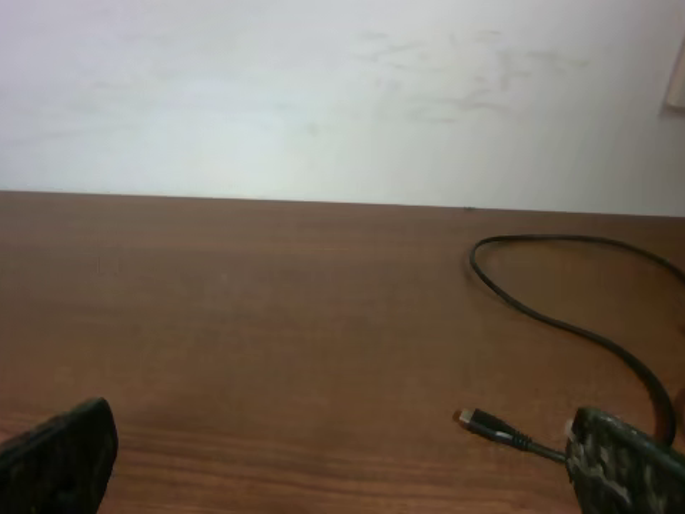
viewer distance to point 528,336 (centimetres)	39.0
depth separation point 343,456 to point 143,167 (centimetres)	34.6
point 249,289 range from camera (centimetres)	44.9
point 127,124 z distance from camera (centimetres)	60.6
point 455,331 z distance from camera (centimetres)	39.5
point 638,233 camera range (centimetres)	56.3
